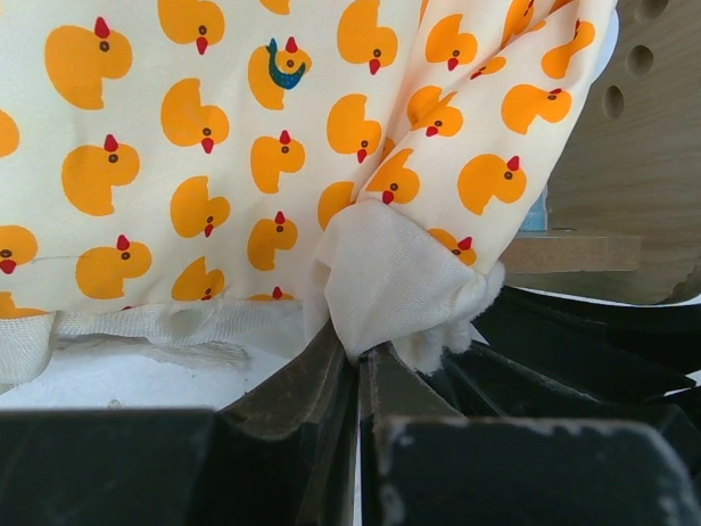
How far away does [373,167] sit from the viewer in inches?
5.18

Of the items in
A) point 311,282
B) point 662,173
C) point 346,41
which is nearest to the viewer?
point 346,41

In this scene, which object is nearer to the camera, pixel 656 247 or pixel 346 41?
pixel 346 41

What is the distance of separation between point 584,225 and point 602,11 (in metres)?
0.10

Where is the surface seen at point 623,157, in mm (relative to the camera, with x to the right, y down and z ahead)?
(102, -39, 178)

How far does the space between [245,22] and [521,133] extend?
69 millimetres

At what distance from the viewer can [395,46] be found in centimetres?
11.8

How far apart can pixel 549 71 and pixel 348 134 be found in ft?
0.17

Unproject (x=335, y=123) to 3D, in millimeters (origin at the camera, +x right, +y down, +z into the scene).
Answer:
(-4, -35, 124)

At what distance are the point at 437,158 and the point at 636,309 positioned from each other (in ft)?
0.35

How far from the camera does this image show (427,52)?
12.7 centimetres

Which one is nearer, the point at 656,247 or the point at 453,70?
the point at 453,70

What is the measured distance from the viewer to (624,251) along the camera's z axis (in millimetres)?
168

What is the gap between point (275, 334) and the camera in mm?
161

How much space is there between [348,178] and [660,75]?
4.61 inches

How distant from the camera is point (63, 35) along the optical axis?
0.09m

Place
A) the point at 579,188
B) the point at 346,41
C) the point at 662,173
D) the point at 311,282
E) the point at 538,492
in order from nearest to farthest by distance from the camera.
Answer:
the point at 538,492 < the point at 346,41 < the point at 311,282 < the point at 662,173 < the point at 579,188

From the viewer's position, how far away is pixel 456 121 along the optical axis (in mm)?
121

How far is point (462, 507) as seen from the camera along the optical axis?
29mm

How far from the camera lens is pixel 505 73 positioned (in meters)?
0.12

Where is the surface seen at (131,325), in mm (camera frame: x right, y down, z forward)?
(-57, 16, 130)

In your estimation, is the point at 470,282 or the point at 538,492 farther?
the point at 470,282

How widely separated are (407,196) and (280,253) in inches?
1.58
